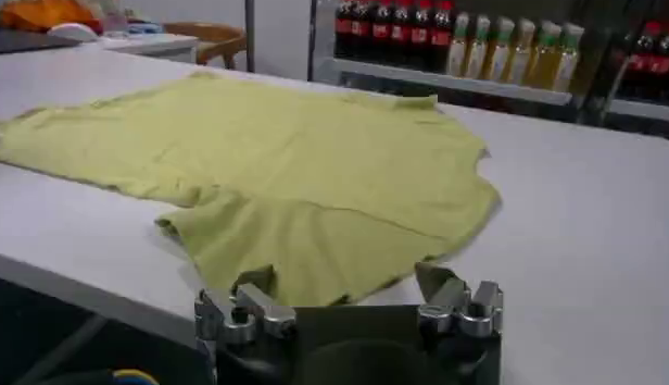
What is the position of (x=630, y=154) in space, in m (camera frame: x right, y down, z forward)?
(0.416, -0.053, 0.498)

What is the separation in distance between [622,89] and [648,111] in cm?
10.4

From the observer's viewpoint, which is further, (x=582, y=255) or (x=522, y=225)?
(x=522, y=225)

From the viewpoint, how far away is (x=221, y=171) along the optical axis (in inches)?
13.80

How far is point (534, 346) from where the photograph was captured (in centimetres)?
19.5

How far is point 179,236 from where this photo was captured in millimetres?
257

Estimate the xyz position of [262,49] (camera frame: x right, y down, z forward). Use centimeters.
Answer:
(-41.9, -82.7, 209.9)

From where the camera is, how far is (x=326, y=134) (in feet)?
1.541

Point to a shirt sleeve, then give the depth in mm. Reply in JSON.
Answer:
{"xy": [301, 237], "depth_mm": 265}

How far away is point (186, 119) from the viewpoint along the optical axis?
1.560ft

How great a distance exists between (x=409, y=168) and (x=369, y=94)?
31.8 centimetres

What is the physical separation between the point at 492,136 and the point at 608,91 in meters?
0.883

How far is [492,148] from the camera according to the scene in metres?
0.474

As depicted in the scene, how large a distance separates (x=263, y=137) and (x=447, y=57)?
1.083 m

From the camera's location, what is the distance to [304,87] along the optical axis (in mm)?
688

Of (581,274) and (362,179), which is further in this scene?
(362,179)

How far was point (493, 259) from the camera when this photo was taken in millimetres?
262

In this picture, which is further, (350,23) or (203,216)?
(350,23)
